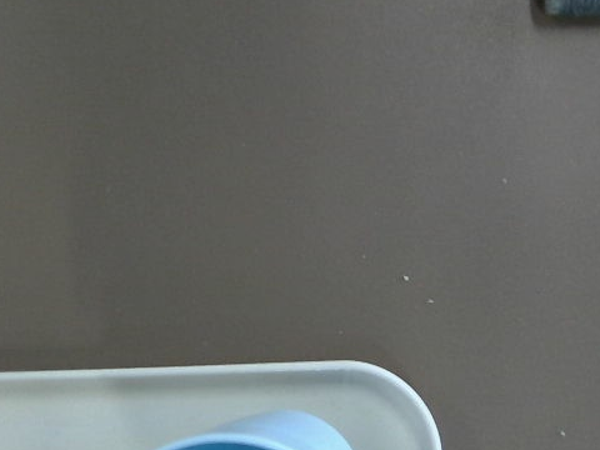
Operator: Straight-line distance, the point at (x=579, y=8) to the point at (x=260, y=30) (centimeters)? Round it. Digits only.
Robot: 13
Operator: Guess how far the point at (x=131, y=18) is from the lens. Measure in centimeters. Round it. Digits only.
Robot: 25
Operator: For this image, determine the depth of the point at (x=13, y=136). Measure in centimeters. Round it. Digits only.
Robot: 25
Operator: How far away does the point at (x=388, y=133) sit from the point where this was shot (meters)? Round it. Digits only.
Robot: 0.23
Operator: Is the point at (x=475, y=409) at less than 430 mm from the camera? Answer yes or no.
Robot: yes
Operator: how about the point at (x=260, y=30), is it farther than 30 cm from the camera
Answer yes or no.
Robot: no
